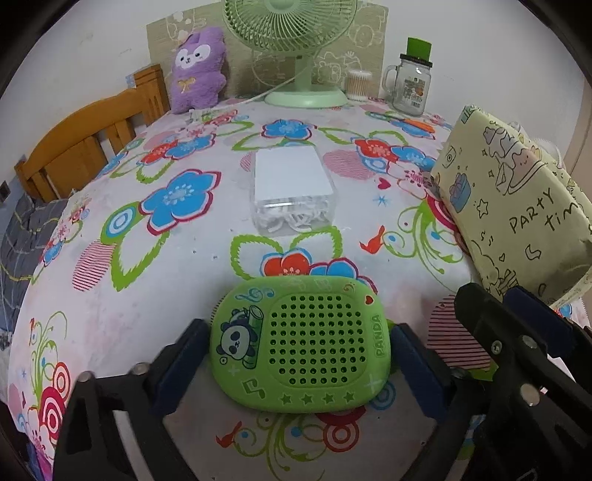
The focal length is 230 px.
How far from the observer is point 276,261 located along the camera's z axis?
143 millimetres

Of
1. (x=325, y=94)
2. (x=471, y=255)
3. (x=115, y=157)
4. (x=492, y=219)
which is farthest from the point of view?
(x=325, y=94)

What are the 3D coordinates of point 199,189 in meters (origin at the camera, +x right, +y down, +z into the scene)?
(-0.092, -0.065, 0.192)

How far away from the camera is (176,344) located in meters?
0.08

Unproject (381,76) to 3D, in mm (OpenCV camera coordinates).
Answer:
(213, -469, 414)

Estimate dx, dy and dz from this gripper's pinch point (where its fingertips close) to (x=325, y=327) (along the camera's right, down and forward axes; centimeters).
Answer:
(1.4, -0.1, -2.2)

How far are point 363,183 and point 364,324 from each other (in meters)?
0.14

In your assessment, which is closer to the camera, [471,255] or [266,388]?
[266,388]

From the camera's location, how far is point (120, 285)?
0.423ft

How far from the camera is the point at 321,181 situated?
5.80 inches

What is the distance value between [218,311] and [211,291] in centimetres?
2.1

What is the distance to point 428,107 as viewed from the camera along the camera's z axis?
0.46 m

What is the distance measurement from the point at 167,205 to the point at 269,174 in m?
0.10

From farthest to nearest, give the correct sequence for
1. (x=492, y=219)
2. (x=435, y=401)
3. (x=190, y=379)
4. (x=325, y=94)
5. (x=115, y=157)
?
(x=325, y=94) > (x=115, y=157) > (x=492, y=219) > (x=190, y=379) > (x=435, y=401)

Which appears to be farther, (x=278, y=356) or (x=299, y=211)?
(x=299, y=211)

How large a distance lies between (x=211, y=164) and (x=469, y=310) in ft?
0.84

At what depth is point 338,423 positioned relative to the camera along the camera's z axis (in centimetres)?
8.6

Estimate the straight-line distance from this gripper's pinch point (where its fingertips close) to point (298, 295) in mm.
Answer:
20

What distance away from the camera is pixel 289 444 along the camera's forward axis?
0.262 feet

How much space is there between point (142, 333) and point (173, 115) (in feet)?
1.61

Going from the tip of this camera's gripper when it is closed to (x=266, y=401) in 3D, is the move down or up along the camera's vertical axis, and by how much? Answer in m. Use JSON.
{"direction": "down", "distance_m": 0.029}

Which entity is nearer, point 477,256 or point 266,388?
point 266,388

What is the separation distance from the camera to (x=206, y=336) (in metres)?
0.10

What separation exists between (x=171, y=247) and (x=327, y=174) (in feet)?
0.42

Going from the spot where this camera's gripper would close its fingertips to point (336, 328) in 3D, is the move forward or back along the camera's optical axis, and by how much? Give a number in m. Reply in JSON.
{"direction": "back", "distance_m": 0.023}

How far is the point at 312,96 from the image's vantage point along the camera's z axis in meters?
0.34

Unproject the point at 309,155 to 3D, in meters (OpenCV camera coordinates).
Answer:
(0.009, -0.083, 0.169)
